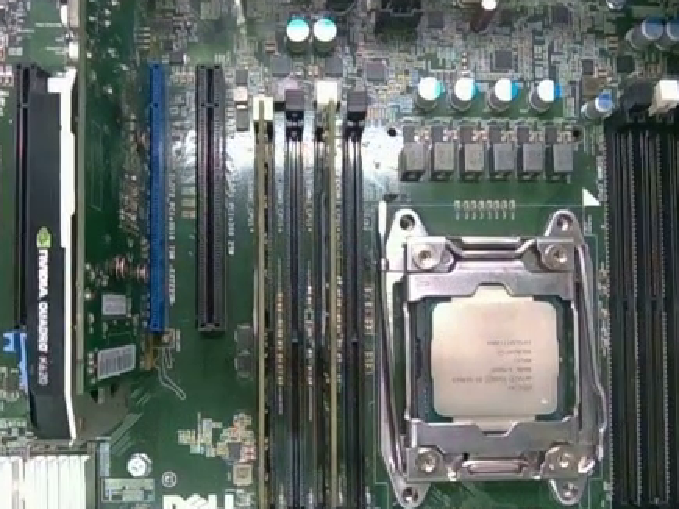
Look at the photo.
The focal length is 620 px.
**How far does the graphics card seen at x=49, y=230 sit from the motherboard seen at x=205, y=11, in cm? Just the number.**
11.5

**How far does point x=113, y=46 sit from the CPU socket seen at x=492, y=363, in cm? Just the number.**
15.1

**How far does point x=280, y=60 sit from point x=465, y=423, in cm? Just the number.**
14.1

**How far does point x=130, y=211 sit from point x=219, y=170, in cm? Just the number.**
4.3

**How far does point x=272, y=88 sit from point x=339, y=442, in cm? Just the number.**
12.5

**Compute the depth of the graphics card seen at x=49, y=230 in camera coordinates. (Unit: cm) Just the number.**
14.2

